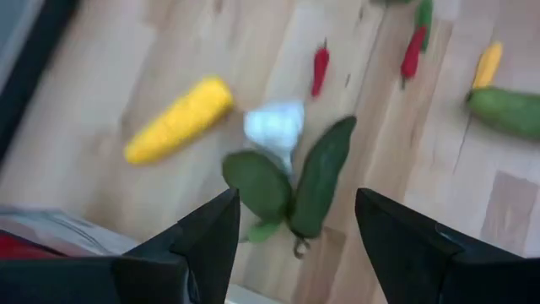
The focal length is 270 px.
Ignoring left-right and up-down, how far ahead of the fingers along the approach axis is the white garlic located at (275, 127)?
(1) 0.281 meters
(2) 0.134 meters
2
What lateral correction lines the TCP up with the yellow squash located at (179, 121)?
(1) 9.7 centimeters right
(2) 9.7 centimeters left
2
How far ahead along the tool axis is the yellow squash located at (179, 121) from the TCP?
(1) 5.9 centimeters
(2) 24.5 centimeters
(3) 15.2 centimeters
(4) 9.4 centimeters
3
